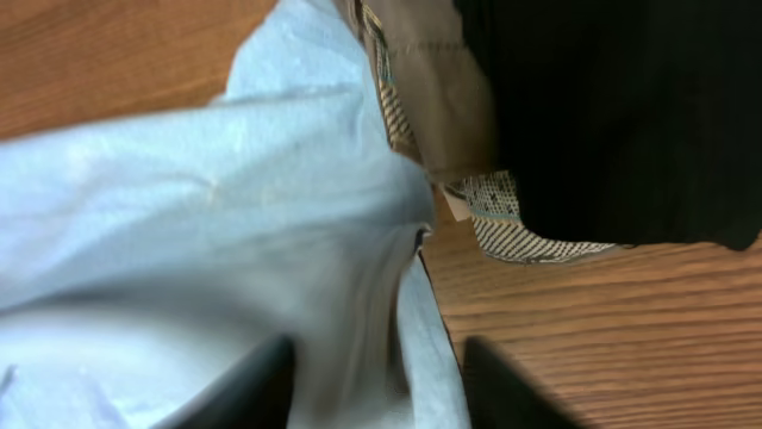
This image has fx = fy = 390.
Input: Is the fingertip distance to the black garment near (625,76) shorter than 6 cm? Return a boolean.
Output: False
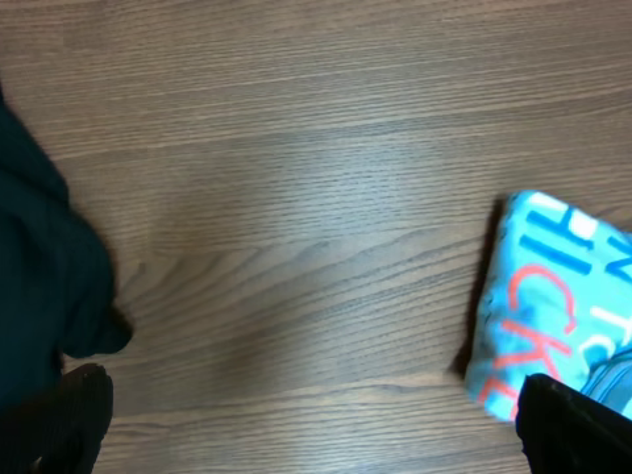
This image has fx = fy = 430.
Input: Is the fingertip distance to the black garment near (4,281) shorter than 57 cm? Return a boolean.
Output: True
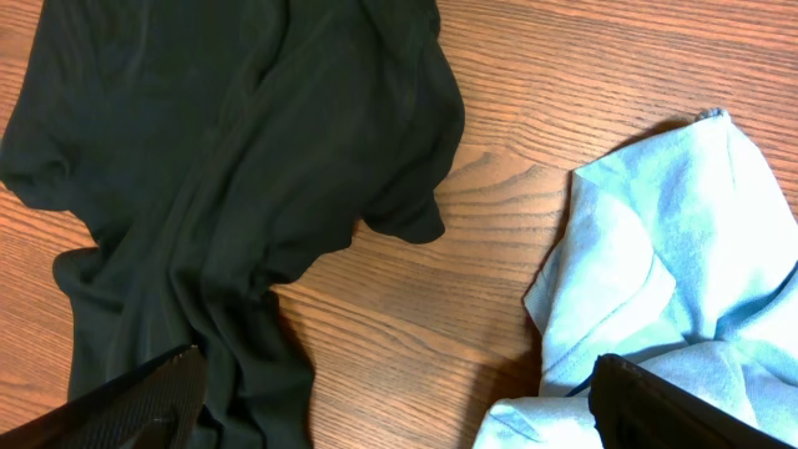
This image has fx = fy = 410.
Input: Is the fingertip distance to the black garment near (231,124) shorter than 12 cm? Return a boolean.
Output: False
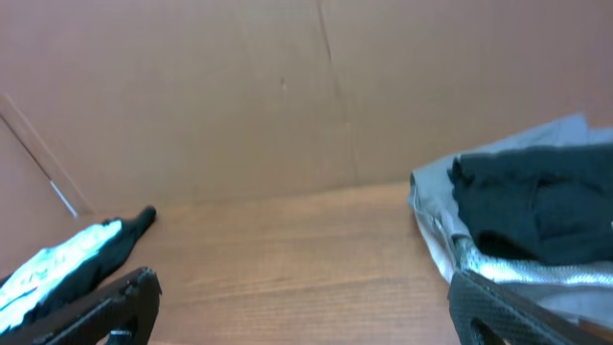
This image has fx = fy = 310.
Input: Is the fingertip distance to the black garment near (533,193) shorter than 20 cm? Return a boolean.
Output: False
